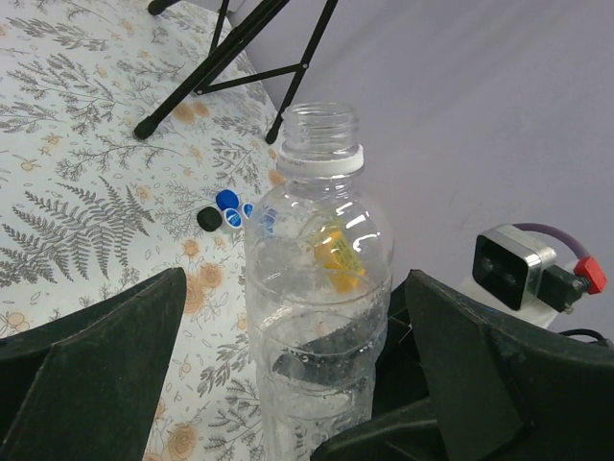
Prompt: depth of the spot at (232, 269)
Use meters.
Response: around 0.466 m

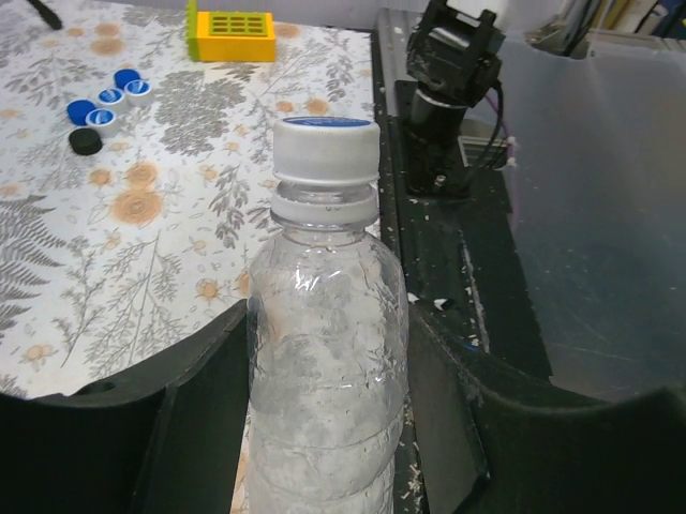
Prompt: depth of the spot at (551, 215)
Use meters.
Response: around 0.457 m

